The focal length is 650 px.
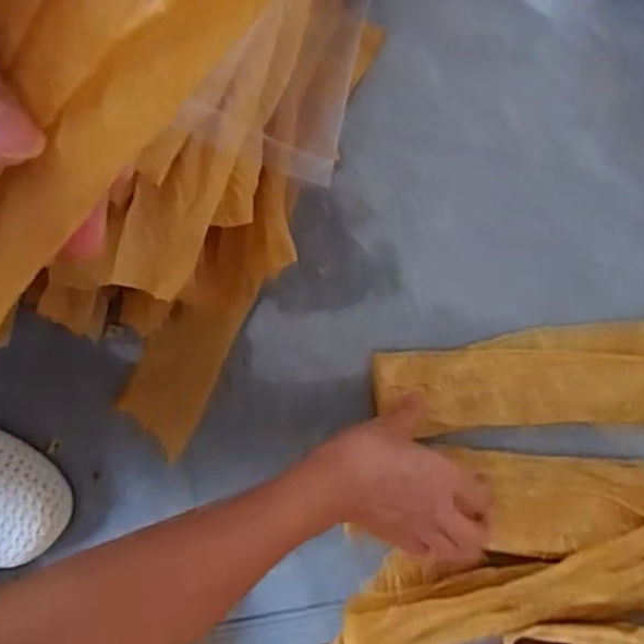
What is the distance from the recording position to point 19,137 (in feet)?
0.497

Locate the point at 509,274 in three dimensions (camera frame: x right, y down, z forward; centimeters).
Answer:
(16.5, -4.6, 56.2)

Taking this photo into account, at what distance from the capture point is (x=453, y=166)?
55.5 centimetres

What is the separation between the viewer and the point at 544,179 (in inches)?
21.40

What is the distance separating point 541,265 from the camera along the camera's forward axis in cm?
55.7

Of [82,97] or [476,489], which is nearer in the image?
[82,97]

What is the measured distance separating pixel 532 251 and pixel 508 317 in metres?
0.061

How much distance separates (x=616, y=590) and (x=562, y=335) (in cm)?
19.7

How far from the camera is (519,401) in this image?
0.553 meters

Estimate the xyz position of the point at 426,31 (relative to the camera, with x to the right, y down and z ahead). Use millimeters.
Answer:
(96, -266, 542)

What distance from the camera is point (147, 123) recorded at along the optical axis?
148mm

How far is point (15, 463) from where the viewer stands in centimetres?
58.6

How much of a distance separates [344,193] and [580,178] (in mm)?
207

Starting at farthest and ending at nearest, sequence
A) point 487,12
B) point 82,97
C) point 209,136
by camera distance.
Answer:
point 487,12 → point 209,136 → point 82,97

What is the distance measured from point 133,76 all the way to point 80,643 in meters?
0.279

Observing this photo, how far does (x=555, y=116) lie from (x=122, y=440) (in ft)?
1.575

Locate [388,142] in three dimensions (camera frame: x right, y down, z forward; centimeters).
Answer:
(6.0, -16.1, 55.0)

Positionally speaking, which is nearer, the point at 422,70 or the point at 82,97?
the point at 82,97

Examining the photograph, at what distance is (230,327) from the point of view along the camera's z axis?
578mm

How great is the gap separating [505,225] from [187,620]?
14.55 inches

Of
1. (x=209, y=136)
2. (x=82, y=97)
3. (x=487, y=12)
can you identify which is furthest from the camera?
(x=487, y=12)

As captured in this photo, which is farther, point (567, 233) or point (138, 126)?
point (567, 233)

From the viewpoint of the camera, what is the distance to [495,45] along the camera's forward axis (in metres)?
0.541
